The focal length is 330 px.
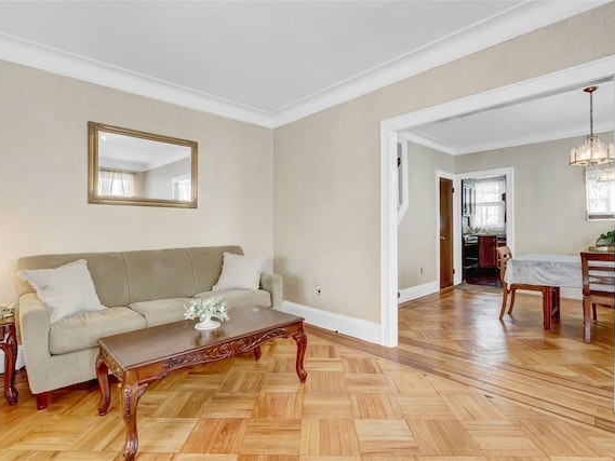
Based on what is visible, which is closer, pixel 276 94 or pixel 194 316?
pixel 194 316

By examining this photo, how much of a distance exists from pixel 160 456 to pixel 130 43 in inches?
116

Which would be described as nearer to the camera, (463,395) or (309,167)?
(463,395)

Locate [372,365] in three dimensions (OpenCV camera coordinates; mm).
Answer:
(543, 1128, 2766)

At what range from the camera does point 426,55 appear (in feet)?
9.24

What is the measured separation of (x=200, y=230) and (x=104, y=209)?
0.98 meters

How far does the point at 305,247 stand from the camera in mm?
4071

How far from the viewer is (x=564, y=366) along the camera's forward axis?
8.67ft

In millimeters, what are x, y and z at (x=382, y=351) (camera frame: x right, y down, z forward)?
(693, 1123, 3070)

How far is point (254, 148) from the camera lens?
4.33 metres

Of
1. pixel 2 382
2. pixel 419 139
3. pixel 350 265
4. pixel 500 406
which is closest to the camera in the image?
pixel 500 406

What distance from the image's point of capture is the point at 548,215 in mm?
5219

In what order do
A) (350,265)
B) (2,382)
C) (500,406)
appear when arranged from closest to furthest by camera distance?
1. (500,406)
2. (2,382)
3. (350,265)

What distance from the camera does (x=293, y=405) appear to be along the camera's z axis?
2170 mm

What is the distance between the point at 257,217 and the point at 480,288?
4233mm

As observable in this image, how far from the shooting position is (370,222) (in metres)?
3.38

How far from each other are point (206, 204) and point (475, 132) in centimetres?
413

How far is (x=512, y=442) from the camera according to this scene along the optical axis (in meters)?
1.76

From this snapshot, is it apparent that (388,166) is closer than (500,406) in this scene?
No

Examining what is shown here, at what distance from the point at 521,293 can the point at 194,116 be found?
5660 mm

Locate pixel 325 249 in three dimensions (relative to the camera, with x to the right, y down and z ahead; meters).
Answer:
(0.21, 0.22, 3.83)

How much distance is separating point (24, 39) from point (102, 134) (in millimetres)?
842

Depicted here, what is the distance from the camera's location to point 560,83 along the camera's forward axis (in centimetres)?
216
